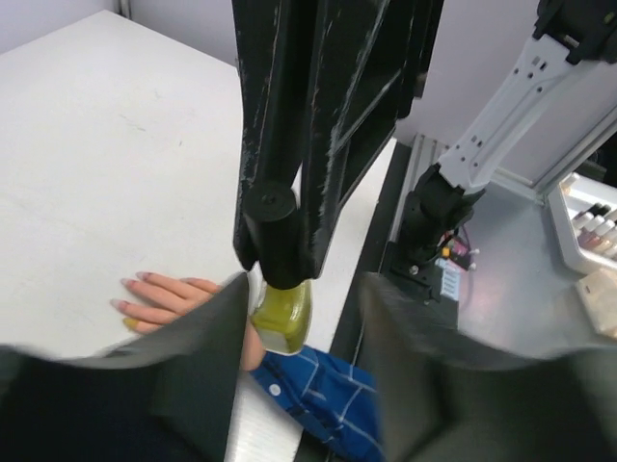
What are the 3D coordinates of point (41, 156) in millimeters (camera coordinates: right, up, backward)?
(-388, 116, -540)

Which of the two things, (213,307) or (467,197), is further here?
(467,197)

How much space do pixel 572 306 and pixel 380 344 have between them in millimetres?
696

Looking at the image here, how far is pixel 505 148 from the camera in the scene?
0.461 meters

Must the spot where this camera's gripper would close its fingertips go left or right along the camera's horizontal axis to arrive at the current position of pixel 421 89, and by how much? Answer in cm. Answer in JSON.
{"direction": "right", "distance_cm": 4.6}

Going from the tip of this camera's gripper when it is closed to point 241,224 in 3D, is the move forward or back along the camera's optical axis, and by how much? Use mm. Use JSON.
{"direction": "back", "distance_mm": 41}

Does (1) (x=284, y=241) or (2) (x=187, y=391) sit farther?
(1) (x=284, y=241)

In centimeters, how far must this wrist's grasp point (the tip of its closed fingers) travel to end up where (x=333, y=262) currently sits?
41.9

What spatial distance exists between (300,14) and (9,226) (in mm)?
522

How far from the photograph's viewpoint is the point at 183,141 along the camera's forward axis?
2.078 feet

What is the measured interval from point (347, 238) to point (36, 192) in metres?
0.444

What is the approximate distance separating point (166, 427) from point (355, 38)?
0.097 metres

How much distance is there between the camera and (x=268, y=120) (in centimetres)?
10.5

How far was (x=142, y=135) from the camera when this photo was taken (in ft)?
2.028

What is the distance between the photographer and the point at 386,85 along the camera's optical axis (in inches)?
5.12

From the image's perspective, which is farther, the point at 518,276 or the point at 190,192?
the point at 518,276

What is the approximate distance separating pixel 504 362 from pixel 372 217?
1.939ft

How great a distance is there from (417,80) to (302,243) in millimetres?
83

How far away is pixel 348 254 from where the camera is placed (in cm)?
58.4

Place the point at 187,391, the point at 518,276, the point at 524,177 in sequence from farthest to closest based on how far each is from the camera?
the point at 524,177, the point at 518,276, the point at 187,391

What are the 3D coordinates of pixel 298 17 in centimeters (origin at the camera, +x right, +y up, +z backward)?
(-0.3, 5.9, -10.2)

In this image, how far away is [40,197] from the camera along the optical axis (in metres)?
0.500

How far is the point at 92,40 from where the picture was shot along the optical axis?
28.85 inches

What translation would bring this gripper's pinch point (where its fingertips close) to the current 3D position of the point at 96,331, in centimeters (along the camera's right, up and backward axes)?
(-23.7, -8.9, -26.9)

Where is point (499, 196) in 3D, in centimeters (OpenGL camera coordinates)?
(39.2, 8.3, -77.9)

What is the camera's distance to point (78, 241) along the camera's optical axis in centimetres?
47.8

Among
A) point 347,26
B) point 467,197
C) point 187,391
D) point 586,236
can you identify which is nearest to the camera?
point 187,391
